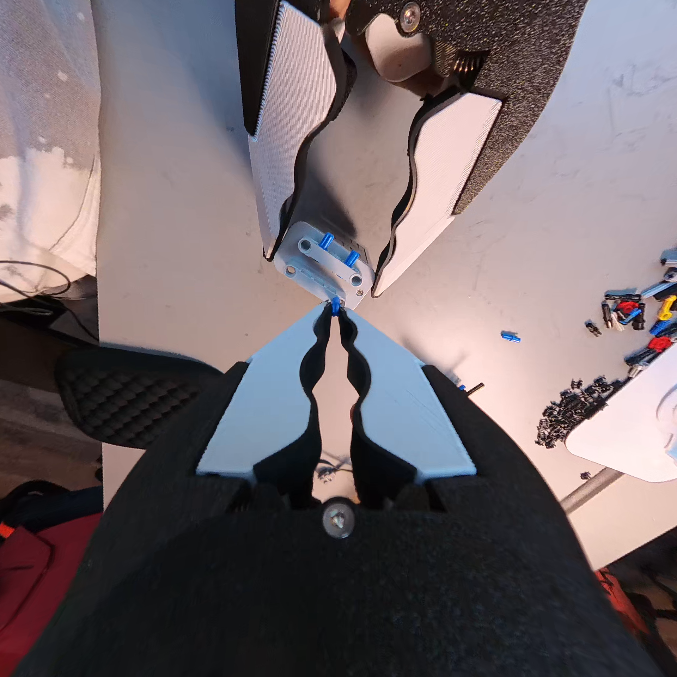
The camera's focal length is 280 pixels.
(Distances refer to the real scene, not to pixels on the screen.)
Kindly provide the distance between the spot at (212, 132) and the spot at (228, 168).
It's about 0.9 in.
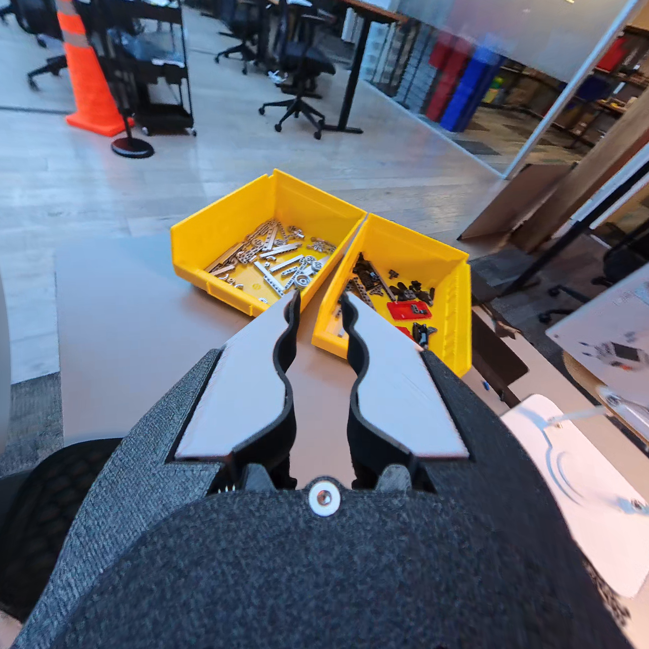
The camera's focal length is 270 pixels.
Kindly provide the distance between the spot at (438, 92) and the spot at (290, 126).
It's about 115.0 in.
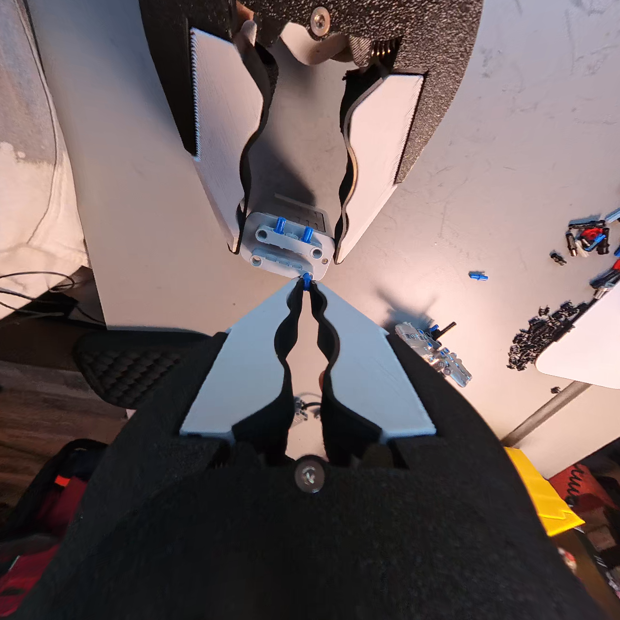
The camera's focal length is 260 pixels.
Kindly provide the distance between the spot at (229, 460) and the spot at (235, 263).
It's about 8.3 in.
